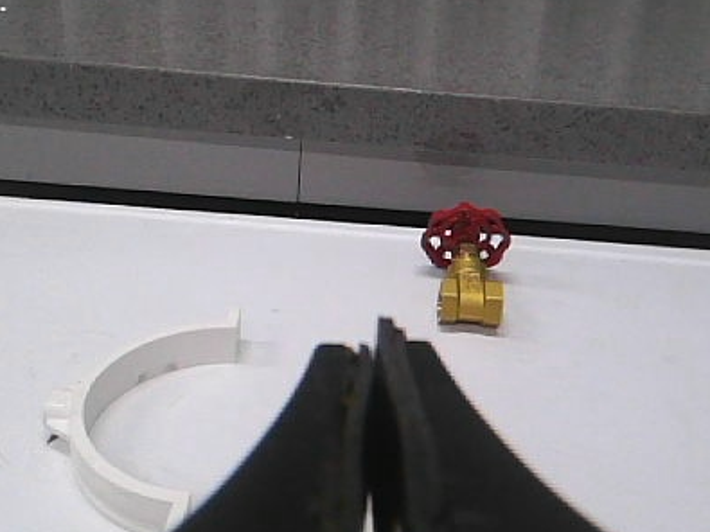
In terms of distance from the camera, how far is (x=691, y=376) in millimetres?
459

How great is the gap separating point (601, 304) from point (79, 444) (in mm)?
302

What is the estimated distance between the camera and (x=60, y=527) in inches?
13.77

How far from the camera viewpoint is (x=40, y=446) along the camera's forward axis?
0.388m

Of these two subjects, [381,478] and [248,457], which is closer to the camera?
[248,457]

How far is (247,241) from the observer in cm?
56.1

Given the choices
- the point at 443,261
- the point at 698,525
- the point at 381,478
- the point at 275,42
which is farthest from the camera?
the point at 275,42

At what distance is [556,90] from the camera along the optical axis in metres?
0.560

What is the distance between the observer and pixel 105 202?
60.4 cm

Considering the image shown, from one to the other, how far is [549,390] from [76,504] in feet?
0.735

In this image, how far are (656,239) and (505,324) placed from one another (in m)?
0.165

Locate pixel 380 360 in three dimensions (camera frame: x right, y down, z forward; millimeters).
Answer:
(3, 13, 123)

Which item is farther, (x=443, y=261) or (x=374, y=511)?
(x=443, y=261)

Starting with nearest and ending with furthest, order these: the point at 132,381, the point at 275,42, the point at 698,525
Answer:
the point at 698,525 < the point at 132,381 < the point at 275,42

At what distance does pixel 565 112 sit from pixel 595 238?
10.0cm

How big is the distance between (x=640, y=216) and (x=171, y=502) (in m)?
0.379

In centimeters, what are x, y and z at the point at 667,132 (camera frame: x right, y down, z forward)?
(19.5, -8.4, 54.4)

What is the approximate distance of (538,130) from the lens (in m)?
0.551

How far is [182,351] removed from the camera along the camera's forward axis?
17.29 inches

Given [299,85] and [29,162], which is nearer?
[299,85]

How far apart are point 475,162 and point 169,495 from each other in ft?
1.024

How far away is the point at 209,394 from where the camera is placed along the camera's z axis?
42.7 cm

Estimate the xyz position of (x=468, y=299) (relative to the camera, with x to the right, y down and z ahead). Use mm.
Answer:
(61, 18, 479)
